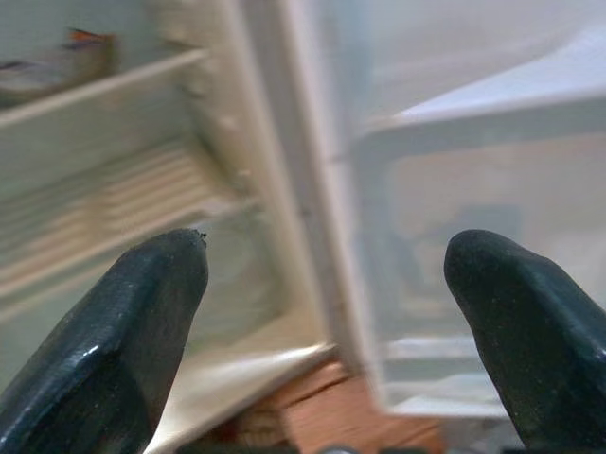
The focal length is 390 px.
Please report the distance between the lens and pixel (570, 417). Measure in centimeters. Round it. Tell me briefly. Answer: The distance between the lens and pixel (570, 417) is 6 centimeters.
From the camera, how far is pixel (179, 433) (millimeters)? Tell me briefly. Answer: The distance between the lens and pixel (179, 433) is 517 millimeters.
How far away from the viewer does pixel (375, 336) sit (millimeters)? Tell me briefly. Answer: Pixel (375, 336) has a depth from the camera of 362 millimeters.
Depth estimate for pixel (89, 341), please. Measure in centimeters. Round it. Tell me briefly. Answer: From where the picture was taken, pixel (89, 341) is about 6 centimeters away.
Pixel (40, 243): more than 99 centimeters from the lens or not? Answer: No.
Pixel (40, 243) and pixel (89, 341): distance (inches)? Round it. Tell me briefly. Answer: The segment joining pixel (40, 243) and pixel (89, 341) has a length of 20 inches.
